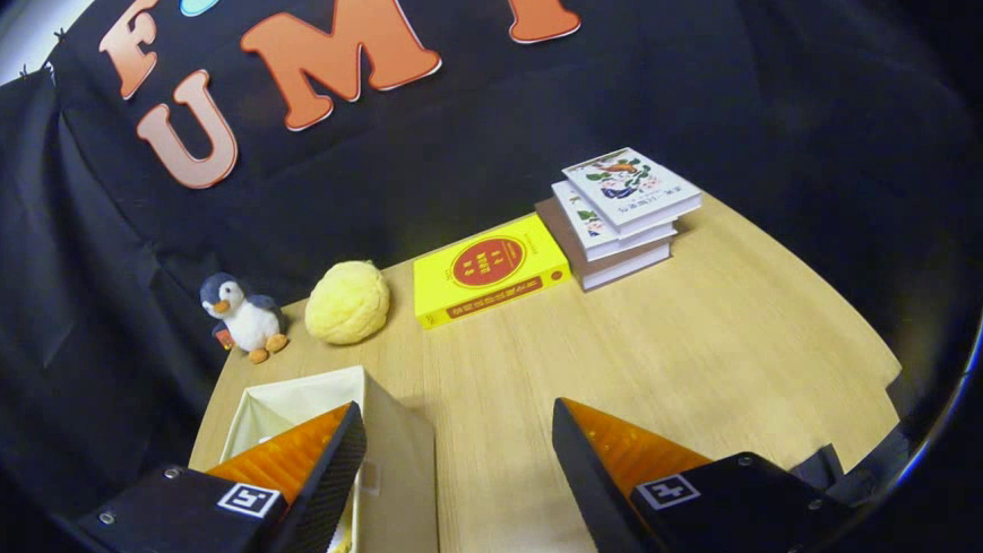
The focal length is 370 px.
Keeping the yellow book at (490, 269) visible while masking the small penguin plush at (243, 314), from which side of the image should a card slide in: left or right?
Answer:
left
If someone accidentally deleted half the image and the small penguin plush at (243, 314) vanished, which half went, right or left?
Answer:
left
